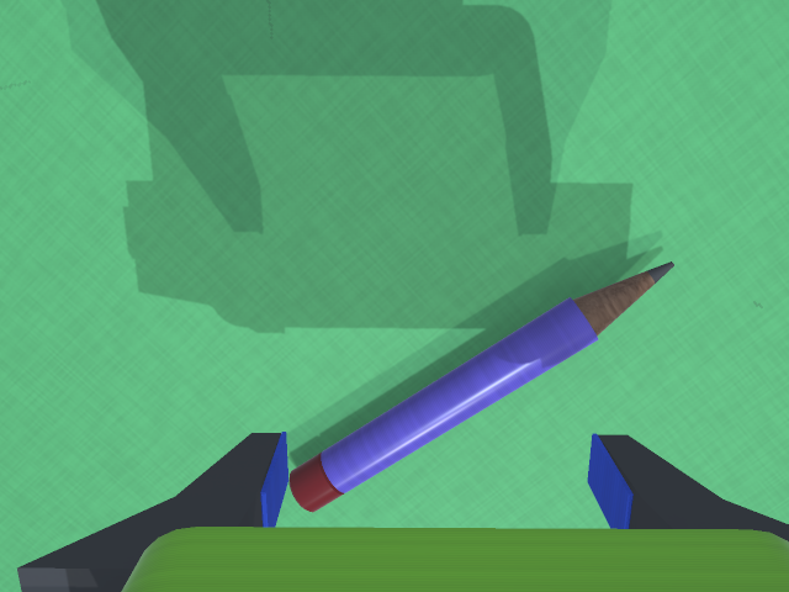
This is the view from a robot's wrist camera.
What's the approach distance from the fingertips to the marker?
[A] 0.298 metres [B] 0.074 metres [C] 0.148 metres [D] 0.037 metres
Answer:
D
if the hand moves 0.08 metres straight ahead, does it still fall short of pixel column 732, row 453
[A] No [B] Yes
Answer:
A
Gripper pointing at pixel column 732, row 453 with under 0.05 metres of offset from its axis?
[A] No [B] Yes
Answer:
A
